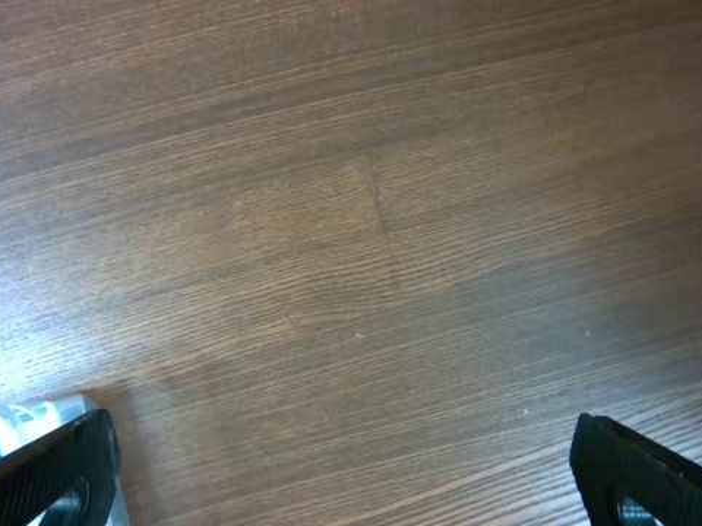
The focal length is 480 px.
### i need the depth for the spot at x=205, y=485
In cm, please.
29.0 cm

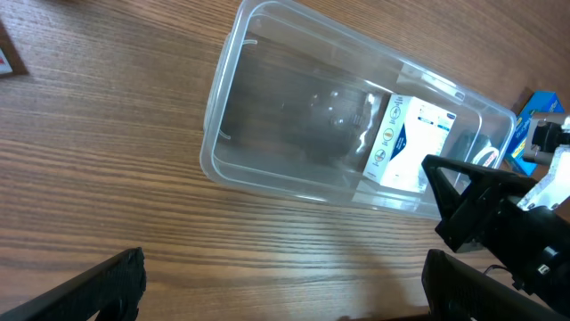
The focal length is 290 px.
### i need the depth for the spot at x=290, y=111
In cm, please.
31.3 cm

